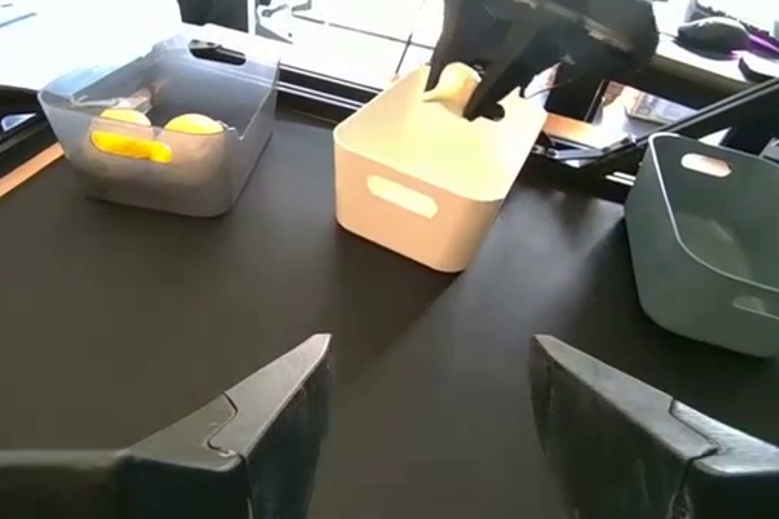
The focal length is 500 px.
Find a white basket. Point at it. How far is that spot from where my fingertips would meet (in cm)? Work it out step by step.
Where the fingertips would meet: at (432, 360), depth ≈ 11.0 cm
White basket: at (419, 185), depth ≈ 35.2 cm
Forward = object depth − fingertip depth = 35.2 − 11.0 = 24.2 cm
Right of the fingertips ≈ 1.3 cm
Down from the fingertips ≈ -8.1 cm
Straight-line distance = √(forward² + right² + down²) = √(24.2² + 1.3² + (-8.1)²) = 25.6 cm
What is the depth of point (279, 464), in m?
0.073
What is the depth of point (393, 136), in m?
0.471
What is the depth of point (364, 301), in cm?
36.6
